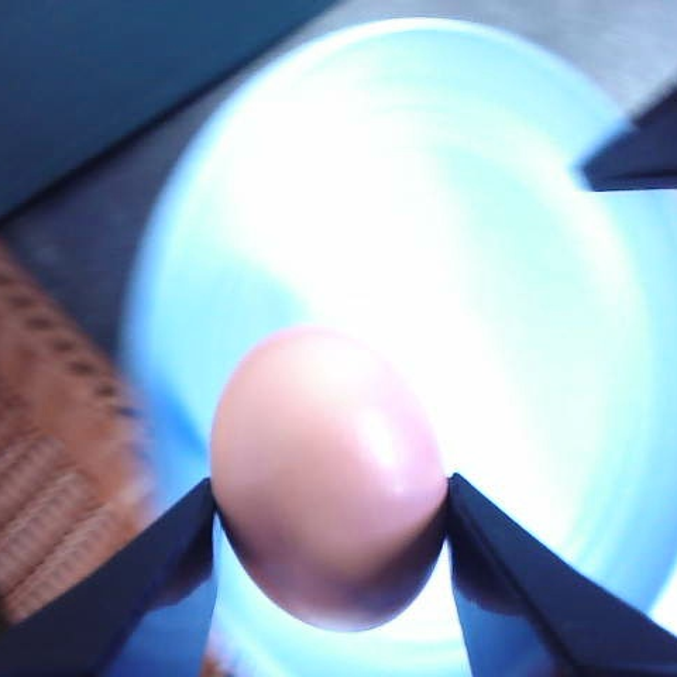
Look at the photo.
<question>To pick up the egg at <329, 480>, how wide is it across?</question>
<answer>about 3.8 centimetres</answer>
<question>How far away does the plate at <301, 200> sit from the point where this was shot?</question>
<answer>about 21.6 centimetres</answer>
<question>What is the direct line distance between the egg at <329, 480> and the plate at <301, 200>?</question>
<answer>about 13.5 centimetres</answer>
